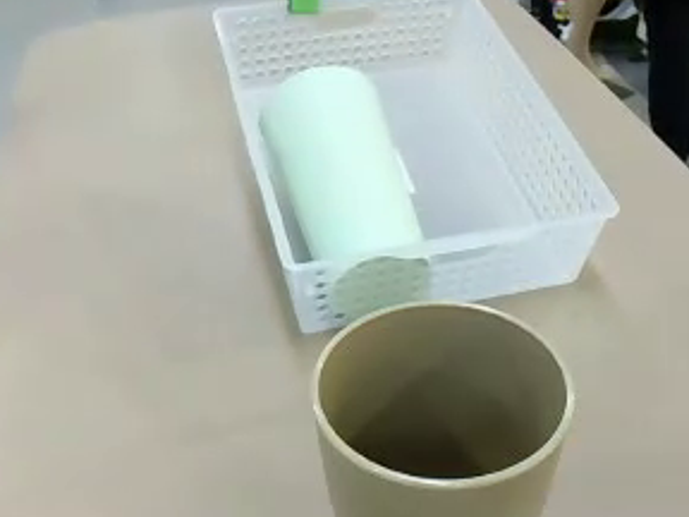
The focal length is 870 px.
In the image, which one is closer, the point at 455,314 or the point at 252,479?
the point at 455,314

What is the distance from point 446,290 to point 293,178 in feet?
0.390

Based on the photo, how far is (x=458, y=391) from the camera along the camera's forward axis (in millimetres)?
332

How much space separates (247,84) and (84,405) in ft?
0.987

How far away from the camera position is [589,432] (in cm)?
46.3

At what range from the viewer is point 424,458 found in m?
0.354

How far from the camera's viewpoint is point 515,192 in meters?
0.634

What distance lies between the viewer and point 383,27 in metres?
0.690

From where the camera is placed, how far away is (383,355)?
0.320m

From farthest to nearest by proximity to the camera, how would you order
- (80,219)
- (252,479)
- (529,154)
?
(80,219) > (529,154) > (252,479)

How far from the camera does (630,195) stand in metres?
0.659

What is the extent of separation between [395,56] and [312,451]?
378 mm

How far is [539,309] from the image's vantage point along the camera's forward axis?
0.550 meters

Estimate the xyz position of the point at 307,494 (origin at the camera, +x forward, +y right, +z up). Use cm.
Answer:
(43.8, -2.0, -12.1)

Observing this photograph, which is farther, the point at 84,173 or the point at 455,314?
the point at 84,173

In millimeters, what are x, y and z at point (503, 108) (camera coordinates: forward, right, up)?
(647, 119, 115)

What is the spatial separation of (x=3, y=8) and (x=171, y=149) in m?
3.336

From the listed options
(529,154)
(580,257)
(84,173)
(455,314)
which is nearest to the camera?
(455,314)

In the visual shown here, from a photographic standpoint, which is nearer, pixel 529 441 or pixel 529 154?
pixel 529 441

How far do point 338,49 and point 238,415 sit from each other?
335 millimetres

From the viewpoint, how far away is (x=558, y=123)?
571mm

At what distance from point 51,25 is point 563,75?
296.1 cm

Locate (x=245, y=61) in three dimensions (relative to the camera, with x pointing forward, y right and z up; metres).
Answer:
(0.673, -0.080, 0.156)
